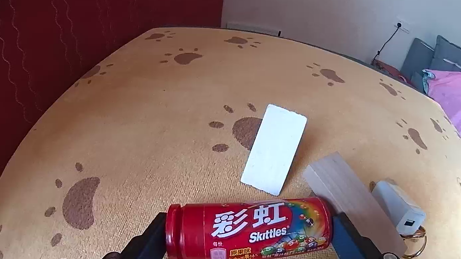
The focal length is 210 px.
> Determine whether the white flat block near column 273, row 150 is narrower than 1.9 centimetres. Yes or no?
no
> Estimate the actual length of the white flat block near column 273, row 150.
about 5.9 centimetres
> Tell me the distance from the viewpoint to the pale wooden block near column 349, row 201.
about 11.4 centimetres
> Estimate how far the white charger near column 398, row 211 lies from the pale wooden block near column 349, row 201 in the physical scene.
about 4.1 centimetres
